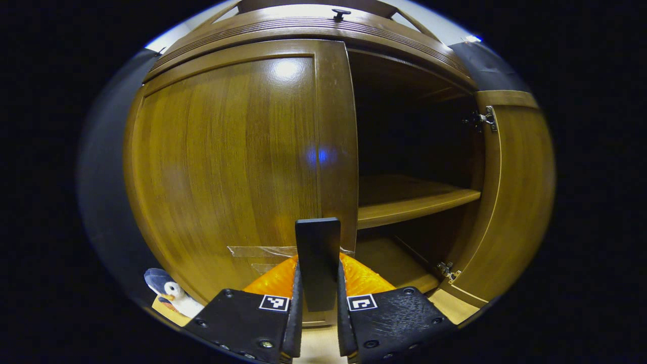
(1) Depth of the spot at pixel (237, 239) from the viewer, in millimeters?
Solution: 139 mm
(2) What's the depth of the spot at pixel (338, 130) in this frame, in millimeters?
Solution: 128 mm
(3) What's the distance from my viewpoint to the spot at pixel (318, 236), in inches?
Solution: 4.2 in
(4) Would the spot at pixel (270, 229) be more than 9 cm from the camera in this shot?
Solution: yep
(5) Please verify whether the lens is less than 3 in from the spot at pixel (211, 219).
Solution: nope
